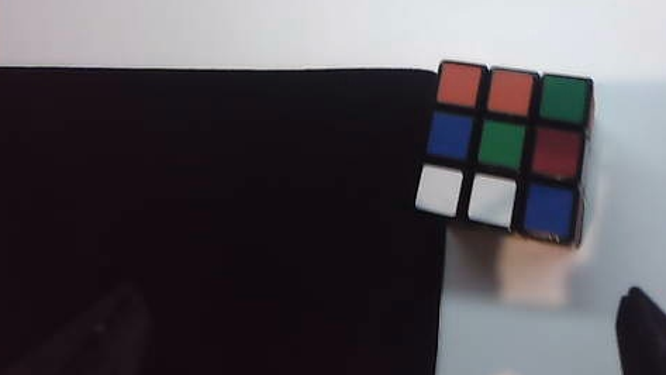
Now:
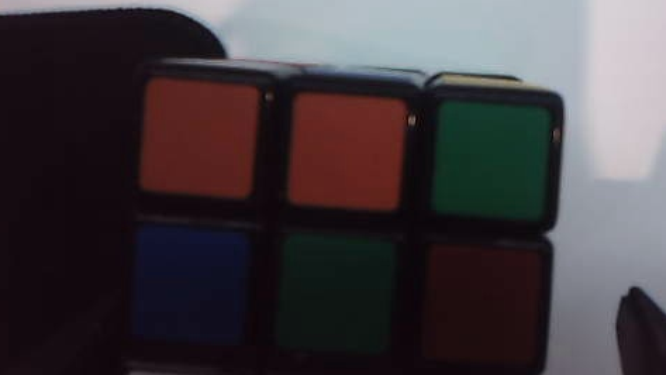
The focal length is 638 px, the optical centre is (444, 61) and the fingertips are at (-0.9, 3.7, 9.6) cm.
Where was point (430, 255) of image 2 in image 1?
[537, 133]
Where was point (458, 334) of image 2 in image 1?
[546, 163]
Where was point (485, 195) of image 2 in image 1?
[560, 112]
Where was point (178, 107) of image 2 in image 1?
[452, 74]
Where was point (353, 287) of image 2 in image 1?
[508, 142]
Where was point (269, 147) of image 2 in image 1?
[483, 89]
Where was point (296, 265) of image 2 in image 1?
[488, 132]
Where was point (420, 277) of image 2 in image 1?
[533, 140]
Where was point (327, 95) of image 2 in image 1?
[504, 72]
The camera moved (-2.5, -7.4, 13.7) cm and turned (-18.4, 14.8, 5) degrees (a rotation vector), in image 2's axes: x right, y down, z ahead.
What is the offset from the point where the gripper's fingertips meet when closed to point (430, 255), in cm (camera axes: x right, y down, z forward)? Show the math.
Same point in image 1: (537, 133)
Lens distortion: small
Without the rotation = (537, 133) rotated by (18.4, -14.8, -5) degrees = (367, -76)
Shift in y = -76 - 255 = -331 px
Pixels from centre = -76 - 61 = -137 px
Depth = (focal length · move down - pixels from centre · move ahead) / shift = (638 · (-7.4) - (-137) · 13.7) / (-331) = (-4721.2 - (-1876.9)) / (-331) = -2844.3 / (-331) = 8.6 cm
Right of the camera = (x - centre x) · depth / focal length = (430 - 444) · 8.6 / 638 = -0.2 cm
Down from the camera = (y - centre y) · depth / focal length = (255 - 61) · 8.6 / 638 = 2.6 cm
Offset = (right, down, depth) - fingertips = (-0.2, 2.6, 8.6) - (-0.9, 3.7, 9.6) = (0.7, -1.1, -1.0) cm
Between the fingers? maybe
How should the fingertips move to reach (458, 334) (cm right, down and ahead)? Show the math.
Same point in image 1: (546, 163)
Lens distortion: small
Without the rotation = (546, 163) rotated by (18.4, -14.8, -5) degrees = (378, -47)
Shift in y = -47 - 334 = -381 px
Pixels from centre = -47 - 61 = -108 px
Depth = (focal length · move down - pixels from centre · move ahead) / shift = (638 · (-7.4) - (-108) · 13.7) / (-381) = (-4721.2 - (-1479.6)) / (-381) = -3241.6 / (-381) = 8.5 cm
Right of the camera = (x - centre x) · depth / focal length = (458 - 444) · 8.5 / 638 = 0.2 cm
Down from the camera = (y - centre y) · depth / focal length = (334 - 61) · 8.5 / 638 = 3.6 cm
Offset = (right, down, depth) - fingertips = (0.2, 3.6, 8.5) - (-0.9, 3.7, 9.6) = (1.1, -0.1, -1.1) cm
Between the fingers? yes
